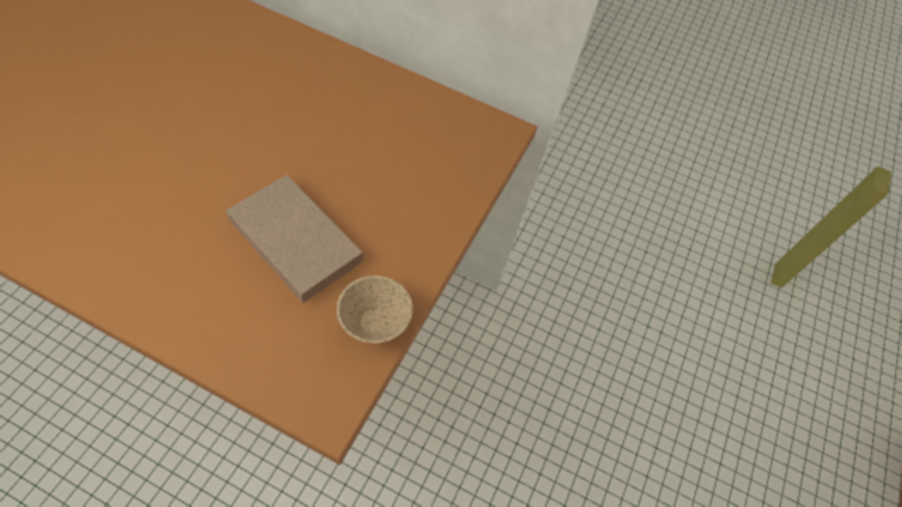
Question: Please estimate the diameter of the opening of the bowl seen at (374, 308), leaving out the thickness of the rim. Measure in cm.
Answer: 8.9 centimetres

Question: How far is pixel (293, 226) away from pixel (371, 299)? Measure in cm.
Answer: 15.4 centimetres

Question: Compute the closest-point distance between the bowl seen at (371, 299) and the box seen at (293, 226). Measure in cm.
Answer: 4.0 centimetres

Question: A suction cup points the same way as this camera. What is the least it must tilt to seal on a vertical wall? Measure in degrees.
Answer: 58°

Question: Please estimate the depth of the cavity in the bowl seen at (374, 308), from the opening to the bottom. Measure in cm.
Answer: 3.9 centimetres

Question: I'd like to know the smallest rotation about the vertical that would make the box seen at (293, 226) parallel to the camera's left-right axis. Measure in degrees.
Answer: 47°

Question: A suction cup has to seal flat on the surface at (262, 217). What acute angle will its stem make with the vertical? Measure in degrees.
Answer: 0°

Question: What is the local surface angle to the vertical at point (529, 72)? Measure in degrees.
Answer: 0°

